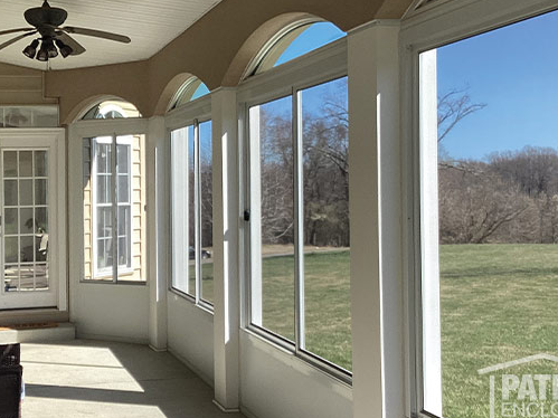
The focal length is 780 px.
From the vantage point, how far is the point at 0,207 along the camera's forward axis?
825 centimetres

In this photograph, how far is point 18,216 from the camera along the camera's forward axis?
8.31 m

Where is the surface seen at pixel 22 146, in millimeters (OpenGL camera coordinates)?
(-2790, 677, -8295)

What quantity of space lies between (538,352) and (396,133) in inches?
44.9

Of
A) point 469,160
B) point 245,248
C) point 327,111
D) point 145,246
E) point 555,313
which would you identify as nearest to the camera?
point 555,313

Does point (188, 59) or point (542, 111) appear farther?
point (188, 59)

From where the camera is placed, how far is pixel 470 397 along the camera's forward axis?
302 cm

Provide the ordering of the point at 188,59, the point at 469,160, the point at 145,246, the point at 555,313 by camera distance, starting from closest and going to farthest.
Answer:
the point at 555,313
the point at 469,160
the point at 188,59
the point at 145,246

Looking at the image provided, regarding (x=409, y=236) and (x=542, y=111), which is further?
(x=409, y=236)

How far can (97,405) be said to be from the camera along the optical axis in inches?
217

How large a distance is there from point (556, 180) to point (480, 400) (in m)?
0.92

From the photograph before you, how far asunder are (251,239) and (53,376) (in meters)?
2.36

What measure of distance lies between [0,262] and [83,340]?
1.27 meters

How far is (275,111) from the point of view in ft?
16.2

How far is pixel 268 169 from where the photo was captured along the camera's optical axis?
5067mm

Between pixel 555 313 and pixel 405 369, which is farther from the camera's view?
pixel 405 369

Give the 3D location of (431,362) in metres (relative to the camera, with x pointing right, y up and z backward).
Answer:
(0.63, -0.64, -3.28)

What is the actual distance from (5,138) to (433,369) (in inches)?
248

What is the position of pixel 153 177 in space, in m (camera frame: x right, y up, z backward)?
(-1.24, 0.31, -7.59)

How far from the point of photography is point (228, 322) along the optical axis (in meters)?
5.43

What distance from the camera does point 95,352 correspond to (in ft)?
24.4

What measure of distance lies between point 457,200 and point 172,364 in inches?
172

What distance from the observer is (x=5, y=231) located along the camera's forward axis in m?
8.27
